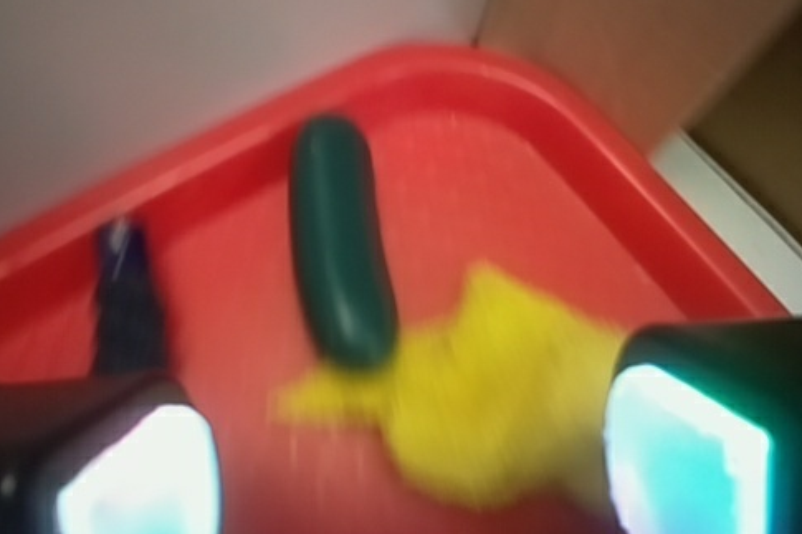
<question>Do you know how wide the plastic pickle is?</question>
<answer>0.023 metres</answer>
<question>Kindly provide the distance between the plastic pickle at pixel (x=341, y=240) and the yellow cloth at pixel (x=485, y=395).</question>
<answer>0.051 metres</answer>
